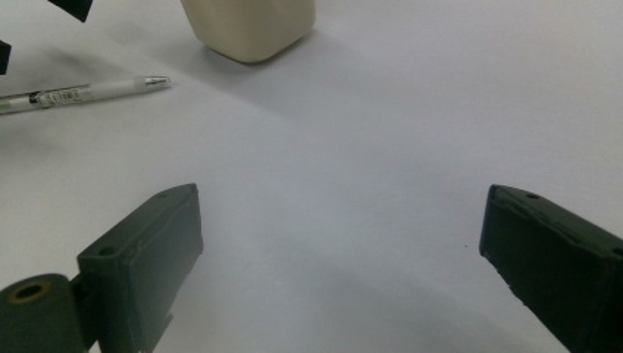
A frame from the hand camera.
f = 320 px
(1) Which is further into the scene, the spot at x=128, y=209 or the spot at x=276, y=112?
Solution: The spot at x=276, y=112.
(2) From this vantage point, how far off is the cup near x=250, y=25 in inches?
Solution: Roughly 8.2 in.
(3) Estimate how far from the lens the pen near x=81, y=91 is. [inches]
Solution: Roughly 8.7 in.
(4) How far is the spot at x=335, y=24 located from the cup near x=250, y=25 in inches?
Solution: Roughly 3.5 in.
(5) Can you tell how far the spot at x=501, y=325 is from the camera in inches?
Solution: Roughly 4.5 in.
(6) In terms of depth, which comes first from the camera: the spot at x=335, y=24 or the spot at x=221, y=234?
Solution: The spot at x=221, y=234.
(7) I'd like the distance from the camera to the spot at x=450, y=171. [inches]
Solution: Roughly 6.3 in.
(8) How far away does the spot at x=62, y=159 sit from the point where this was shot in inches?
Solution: Roughly 7.6 in.
